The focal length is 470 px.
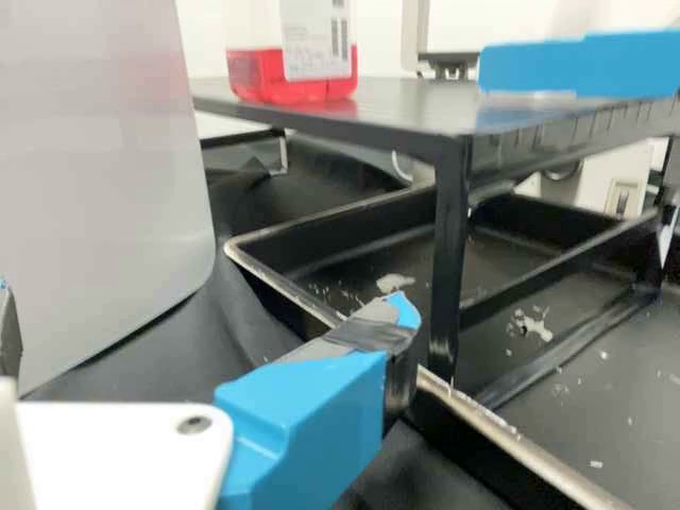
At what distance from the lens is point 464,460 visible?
0.674ft

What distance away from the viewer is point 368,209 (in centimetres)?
42.1

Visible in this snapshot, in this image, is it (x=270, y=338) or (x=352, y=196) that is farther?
(x=352, y=196)

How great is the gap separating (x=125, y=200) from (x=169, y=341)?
94mm

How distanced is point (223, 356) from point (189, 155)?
0.140 m

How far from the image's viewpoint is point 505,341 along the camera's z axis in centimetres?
30.3

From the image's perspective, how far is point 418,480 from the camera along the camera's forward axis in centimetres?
21.1

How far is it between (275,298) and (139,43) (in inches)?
6.73

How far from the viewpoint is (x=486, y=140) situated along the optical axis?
0.577 feet

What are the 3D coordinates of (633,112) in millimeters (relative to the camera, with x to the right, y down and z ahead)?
(147, -72, 240)

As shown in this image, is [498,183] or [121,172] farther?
[121,172]

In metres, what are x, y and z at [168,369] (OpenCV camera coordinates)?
(-0.101, 0.067, 0.286)

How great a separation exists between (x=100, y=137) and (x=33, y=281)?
86 millimetres

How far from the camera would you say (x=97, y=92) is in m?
0.265

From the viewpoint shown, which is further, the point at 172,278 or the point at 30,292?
the point at 172,278

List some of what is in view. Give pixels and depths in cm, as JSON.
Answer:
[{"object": "black tray", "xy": [350, 266], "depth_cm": 40.6}]

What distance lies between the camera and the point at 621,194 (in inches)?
18.41

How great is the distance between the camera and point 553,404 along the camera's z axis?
254 millimetres
